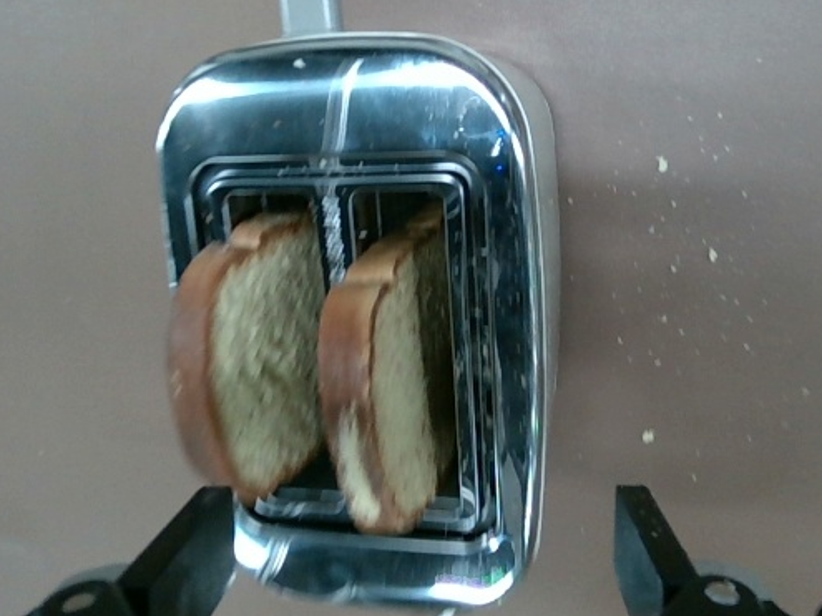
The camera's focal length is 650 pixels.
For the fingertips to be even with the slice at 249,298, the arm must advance 7.8 centimetres.
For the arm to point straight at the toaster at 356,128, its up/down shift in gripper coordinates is 10.2 centimetres up.
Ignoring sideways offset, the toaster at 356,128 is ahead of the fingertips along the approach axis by 7.8 centimetres.
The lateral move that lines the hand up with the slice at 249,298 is 7.0 centimetres left.
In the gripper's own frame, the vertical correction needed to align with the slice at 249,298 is 4.0 centimetres up.
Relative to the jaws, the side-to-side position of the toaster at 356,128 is 3.0 centimetres left.
